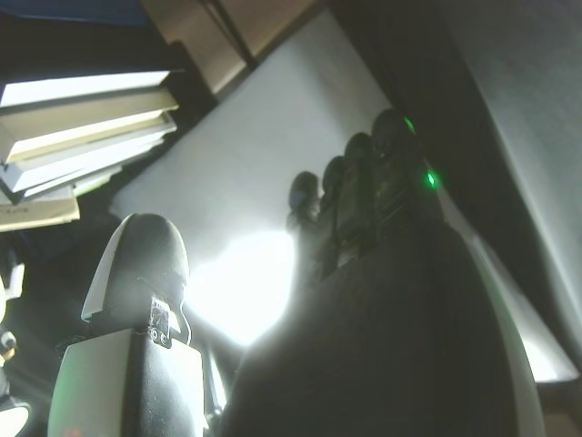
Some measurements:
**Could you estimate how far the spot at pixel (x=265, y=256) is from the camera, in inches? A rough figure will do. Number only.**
20

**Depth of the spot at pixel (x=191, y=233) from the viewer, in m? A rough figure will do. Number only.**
0.55

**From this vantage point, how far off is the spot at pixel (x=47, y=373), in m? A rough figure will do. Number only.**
0.70

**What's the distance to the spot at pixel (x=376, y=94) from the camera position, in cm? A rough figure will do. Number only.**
41

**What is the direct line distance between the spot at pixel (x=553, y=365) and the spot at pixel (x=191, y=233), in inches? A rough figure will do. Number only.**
29

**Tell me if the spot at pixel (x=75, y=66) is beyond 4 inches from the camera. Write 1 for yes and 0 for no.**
1

